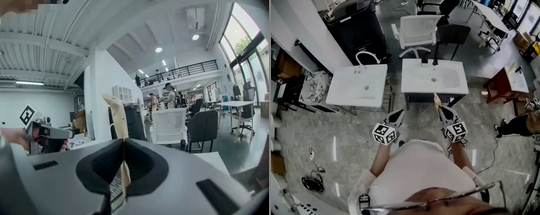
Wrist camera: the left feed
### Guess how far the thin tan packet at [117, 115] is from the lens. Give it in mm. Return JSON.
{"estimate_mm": 121}

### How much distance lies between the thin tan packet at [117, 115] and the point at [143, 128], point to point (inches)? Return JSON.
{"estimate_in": 60.8}

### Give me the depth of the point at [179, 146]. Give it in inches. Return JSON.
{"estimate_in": 35.7}

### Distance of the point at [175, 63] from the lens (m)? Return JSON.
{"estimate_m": 5.062}

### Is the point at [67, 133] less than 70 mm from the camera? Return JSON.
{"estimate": false}

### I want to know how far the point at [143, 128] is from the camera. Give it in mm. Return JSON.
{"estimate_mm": 1588}

